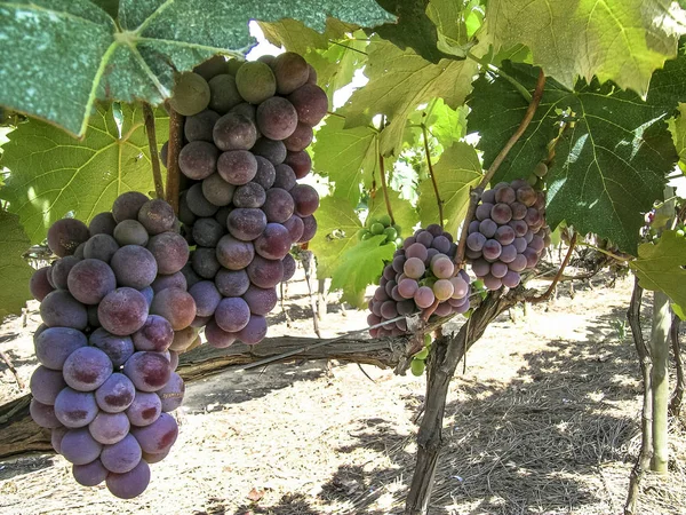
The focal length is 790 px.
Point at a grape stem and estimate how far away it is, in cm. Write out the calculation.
Position in the image: (496, 166)
Edges: (455, 262), (544, 74)
Size in pixels = √((544 - 455)² + (262 - 74)²) = 208 px
Real size ≈ 17.5 cm
Depth = focal length · real size / size in pixels = 790 · 17.5 / 208 = 66.5 cm
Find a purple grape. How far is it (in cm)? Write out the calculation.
Position in the image: (57, 346)
Edges: (36, 356), (82, 333)
Size in pixels = √((82 - 36)² + (356 - 333)²) = 51 px
Real size ≈ 2.5 cm
Depth = focal length · real size / size in pixels = 790 · 2.5 / 51 = 38.7 cm
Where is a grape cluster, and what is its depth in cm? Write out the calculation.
Position in the image: (112, 341)
Edges: (108, 488), (121, 195)
Size in pixels = √((121 - 108)² + (488 - 195)²) = 293 px
Real size ≈ 14.2 cm
Depth = focal length · real size / size in pixels = 790 · 14.2 / 293 = 38.3 cm
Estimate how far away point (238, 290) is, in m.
0.42
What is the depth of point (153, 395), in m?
0.39
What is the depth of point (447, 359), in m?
0.87
